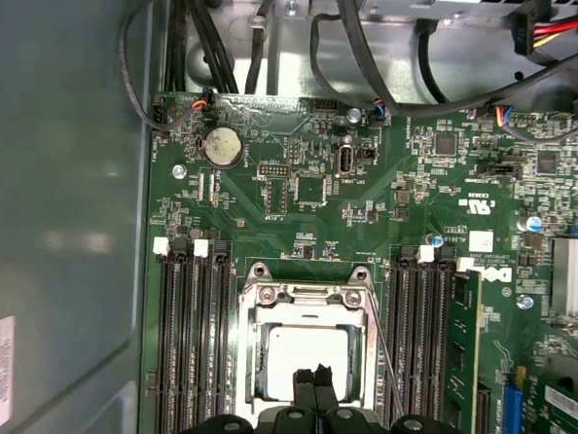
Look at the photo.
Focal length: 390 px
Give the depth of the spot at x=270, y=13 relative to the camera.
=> The spot at x=270, y=13 sits about 22.7 cm away.
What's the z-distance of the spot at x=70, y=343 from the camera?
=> Maybe 13.9 cm.
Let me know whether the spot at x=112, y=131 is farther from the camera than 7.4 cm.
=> Yes
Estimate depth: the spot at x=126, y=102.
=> The camera is 18.2 cm from the spot at x=126, y=102.
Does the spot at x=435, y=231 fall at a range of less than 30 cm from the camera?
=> Yes
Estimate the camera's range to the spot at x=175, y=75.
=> 22.6 cm or so.
